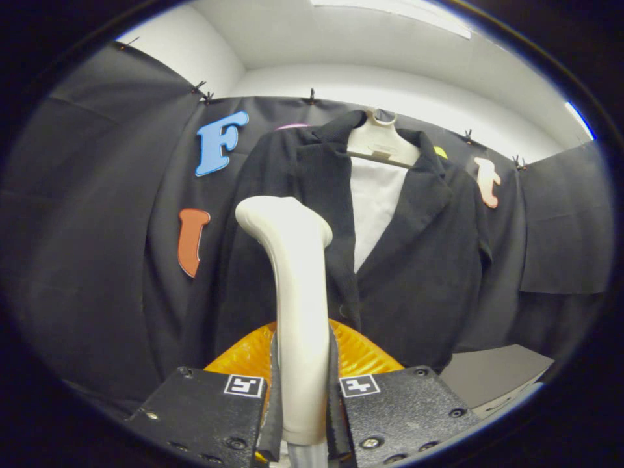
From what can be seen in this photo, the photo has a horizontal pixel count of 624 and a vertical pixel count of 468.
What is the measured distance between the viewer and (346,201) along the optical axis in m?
0.23

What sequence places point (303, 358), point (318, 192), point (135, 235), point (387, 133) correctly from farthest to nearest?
point (135, 235)
point (387, 133)
point (318, 192)
point (303, 358)

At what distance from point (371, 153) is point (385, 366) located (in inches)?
11.65

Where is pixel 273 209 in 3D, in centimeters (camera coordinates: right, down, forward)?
(-2.5, -1.9, 13.8)

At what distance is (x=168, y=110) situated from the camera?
561 mm

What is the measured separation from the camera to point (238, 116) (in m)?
0.77

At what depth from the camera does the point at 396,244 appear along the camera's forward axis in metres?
0.21

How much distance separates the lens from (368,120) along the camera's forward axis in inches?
11.70

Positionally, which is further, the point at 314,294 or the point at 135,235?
the point at 135,235

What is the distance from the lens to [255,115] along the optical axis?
78.7 centimetres

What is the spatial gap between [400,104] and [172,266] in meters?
1.33

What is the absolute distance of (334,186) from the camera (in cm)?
23.6

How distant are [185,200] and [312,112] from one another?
72.2 centimetres

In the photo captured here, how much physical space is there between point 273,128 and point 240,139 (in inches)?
6.11

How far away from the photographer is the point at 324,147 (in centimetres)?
24.6

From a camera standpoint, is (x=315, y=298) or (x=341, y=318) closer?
(x=315, y=298)

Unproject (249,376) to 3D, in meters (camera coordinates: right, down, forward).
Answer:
(-0.027, 0.073, 0.069)

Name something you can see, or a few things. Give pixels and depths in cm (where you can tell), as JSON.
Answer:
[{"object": "white garment steamer", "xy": [295, 273], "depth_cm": 11.7}, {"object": "white hanger", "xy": [380, 143]}, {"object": "dark jacket", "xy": [418, 259], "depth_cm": 21.9}]
